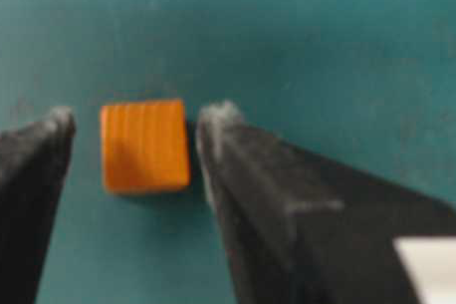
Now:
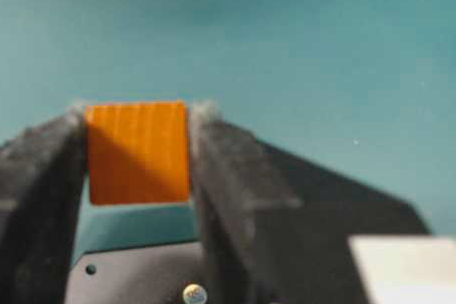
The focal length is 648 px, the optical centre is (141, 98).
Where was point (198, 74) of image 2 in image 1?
out of view
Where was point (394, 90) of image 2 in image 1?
out of view
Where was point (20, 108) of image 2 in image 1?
out of view
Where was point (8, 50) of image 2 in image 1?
out of view
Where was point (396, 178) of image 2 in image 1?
out of view
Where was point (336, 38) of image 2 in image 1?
out of view
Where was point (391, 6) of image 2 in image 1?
out of view
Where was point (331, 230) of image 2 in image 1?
on the gripper
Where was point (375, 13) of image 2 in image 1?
out of view
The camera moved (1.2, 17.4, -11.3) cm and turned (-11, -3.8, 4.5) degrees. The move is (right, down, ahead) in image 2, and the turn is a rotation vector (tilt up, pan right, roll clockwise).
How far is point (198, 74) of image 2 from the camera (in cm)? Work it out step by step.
Match in image 1: out of view, so can't triangulate
Depth ≈ 30.7 cm
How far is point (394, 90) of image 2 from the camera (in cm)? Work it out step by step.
Match in image 1: out of view, so can't triangulate
Depth ≈ 30.0 cm
